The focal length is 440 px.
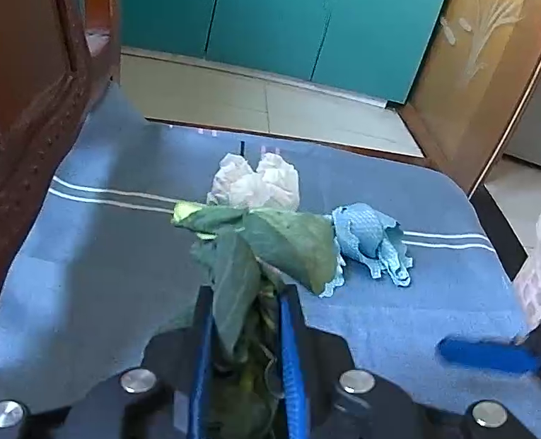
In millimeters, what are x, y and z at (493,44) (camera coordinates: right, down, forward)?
(715, -542, 1167)

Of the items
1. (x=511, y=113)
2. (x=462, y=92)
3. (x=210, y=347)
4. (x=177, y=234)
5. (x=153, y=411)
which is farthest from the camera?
(x=462, y=92)

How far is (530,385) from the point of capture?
0.279 meters

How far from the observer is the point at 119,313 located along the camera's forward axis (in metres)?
0.259

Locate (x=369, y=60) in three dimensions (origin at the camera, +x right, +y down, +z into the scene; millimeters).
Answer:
(392, -615, 1584)

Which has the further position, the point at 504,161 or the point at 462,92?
the point at 504,161

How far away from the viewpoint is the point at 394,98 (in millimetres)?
1704

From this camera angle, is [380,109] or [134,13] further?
[380,109]

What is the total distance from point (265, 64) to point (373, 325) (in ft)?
4.723

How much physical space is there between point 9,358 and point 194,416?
0.197 meters

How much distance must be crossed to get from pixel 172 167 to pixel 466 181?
1.141 metres

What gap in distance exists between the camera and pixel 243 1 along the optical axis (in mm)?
1401

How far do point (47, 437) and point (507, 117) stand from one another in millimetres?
1293

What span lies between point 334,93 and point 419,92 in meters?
0.351

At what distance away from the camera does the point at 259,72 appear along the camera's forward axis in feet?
5.239

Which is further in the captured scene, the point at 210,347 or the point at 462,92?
the point at 462,92

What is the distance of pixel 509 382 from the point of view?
0.279m

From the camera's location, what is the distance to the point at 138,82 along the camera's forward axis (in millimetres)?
1369

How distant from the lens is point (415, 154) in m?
1.513

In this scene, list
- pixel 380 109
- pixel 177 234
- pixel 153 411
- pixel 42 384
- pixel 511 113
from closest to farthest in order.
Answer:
1. pixel 153 411
2. pixel 42 384
3. pixel 177 234
4. pixel 511 113
5. pixel 380 109

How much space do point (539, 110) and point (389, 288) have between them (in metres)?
1.681

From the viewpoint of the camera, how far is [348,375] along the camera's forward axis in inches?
3.09

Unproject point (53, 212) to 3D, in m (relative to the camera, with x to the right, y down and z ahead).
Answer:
(-0.167, -0.003, 0.306)
